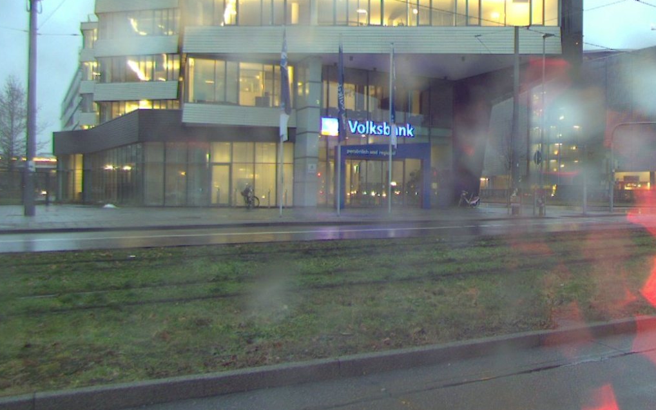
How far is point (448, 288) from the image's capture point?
25.8 feet

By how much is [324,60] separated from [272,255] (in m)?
28.4

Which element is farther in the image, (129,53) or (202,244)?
(129,53)

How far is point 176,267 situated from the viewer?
1038 centimetres

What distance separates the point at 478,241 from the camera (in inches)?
571

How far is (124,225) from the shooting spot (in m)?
19.0

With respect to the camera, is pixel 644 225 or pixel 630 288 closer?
pixel 630 288

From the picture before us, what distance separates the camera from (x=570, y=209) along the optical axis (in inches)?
1191

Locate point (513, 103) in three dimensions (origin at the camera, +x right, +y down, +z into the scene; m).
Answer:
(9.07, -4.78, 30.02)

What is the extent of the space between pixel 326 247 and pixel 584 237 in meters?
6.60

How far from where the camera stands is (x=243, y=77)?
1473 inches

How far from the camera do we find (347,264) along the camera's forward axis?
34.4ft

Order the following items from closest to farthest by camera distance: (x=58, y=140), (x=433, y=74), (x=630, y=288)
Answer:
1. (x=630, y=288)
2. (x=433, y=74)
3. (x=58, y=140)

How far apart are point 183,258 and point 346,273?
3408 millimetres

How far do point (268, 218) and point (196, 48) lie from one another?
59.8 ft

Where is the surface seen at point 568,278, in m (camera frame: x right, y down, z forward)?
(3.29, 0.98, 8.39)

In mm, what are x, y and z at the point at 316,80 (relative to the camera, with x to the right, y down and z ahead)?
(-564, -6766, 35999)

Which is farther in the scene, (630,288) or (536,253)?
(536,253)

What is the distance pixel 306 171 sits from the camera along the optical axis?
3644 cm

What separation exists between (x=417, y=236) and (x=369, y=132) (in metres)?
27.8

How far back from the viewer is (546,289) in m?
7.70

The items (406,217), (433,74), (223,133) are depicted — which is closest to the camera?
(406,217)

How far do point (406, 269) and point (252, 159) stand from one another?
30.0 m
